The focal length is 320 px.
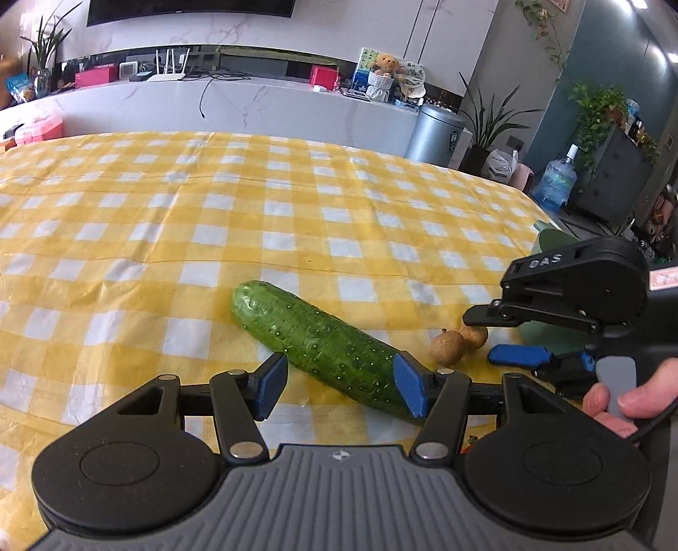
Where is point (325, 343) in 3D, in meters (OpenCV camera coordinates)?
(-0.008, 0.033, 0.169)

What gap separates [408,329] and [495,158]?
2079mm

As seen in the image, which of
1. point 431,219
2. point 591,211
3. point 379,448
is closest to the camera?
point 379,448

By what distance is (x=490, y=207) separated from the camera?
1.560 ft

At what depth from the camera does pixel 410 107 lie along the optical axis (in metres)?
1.572

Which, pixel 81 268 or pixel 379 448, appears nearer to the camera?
pixel 379 448

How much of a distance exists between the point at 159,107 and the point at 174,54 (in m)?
0.354

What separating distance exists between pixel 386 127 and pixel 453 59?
713 millimetres

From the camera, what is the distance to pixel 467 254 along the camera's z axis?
0.342m

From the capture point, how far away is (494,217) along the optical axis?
44.5 centimetres

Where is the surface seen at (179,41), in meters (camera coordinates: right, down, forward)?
(-0.885, -1.320, 1.176)

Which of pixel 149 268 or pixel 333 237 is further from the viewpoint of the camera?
pixel 333 237

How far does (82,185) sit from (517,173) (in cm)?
230.1

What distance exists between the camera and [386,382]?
16.2 cm

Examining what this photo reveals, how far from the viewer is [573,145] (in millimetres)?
1748

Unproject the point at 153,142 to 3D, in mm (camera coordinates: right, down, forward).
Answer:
(-278, -208, 374)

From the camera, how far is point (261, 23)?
4.010 feet

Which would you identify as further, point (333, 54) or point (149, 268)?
point (333, 54)

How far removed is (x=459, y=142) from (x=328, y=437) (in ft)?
6.240

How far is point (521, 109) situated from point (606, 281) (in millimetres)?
2412

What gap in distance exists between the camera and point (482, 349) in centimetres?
23.7

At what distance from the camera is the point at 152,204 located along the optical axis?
10.66 inches

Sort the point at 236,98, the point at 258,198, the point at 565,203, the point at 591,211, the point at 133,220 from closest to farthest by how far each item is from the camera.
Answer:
the point at 133,220
the point at 258,198
the point at 236,98
the point at 565,203
the point at 591,211
